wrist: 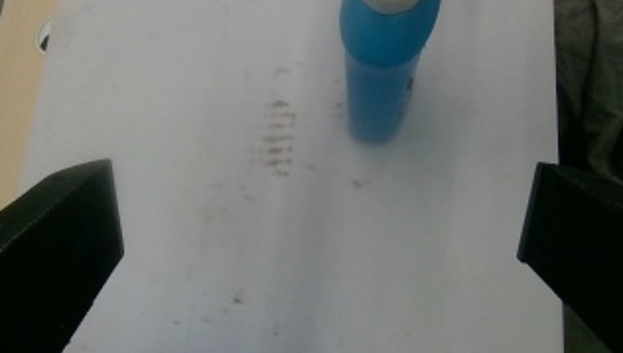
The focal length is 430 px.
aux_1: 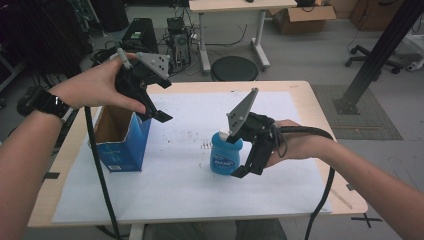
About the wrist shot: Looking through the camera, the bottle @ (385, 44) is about 227 mm away.
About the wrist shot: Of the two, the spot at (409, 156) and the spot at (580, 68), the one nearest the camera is the spot at (409, 156).
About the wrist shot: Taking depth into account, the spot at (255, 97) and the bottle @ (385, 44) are 203 mm apart.
